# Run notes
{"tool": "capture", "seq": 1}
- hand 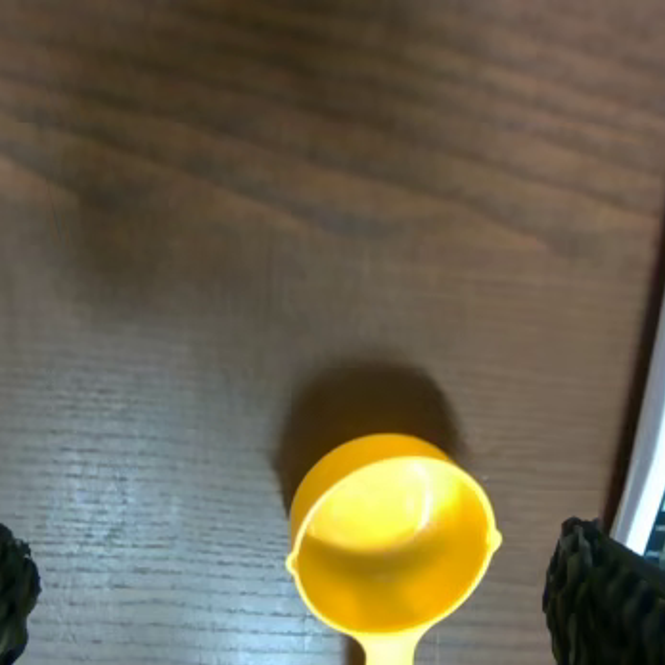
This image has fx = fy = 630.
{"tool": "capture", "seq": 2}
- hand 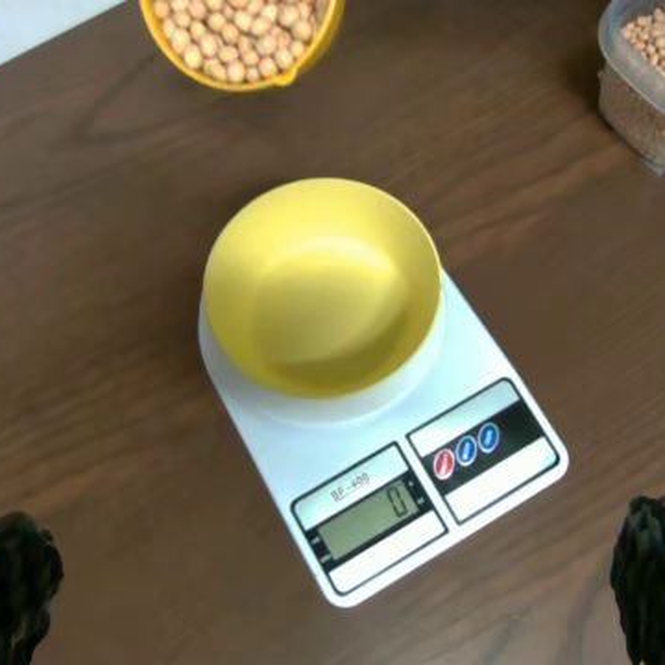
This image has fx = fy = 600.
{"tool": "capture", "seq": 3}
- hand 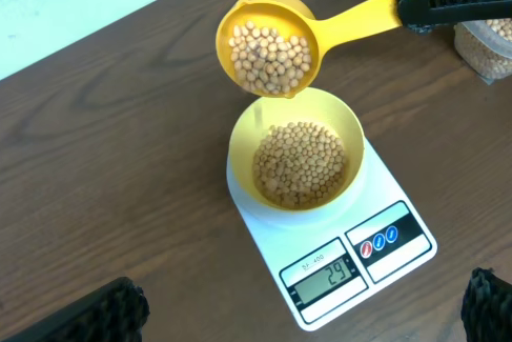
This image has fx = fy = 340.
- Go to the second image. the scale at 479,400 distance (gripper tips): 25.4 centimetres
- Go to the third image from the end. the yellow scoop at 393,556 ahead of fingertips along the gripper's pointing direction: 9.5 centimetres
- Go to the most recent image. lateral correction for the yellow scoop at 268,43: Left
